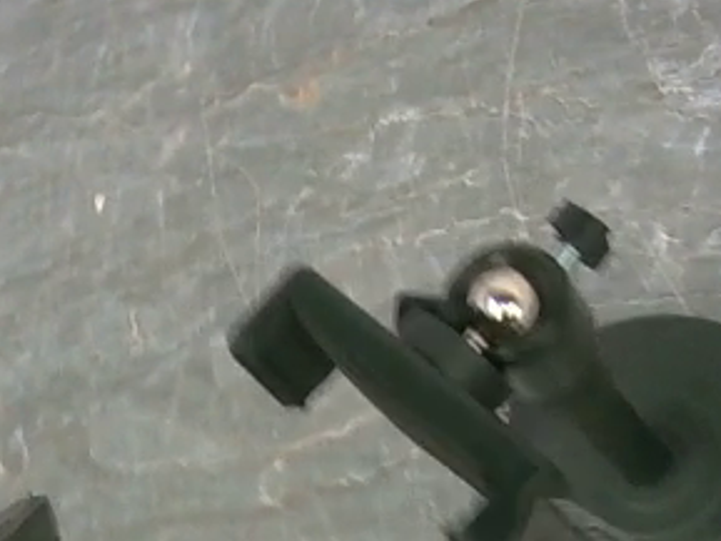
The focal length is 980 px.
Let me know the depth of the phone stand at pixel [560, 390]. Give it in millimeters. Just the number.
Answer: 220
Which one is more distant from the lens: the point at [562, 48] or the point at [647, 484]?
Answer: point at [562, 48]
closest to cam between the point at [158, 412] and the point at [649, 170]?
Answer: point at [649, 170]
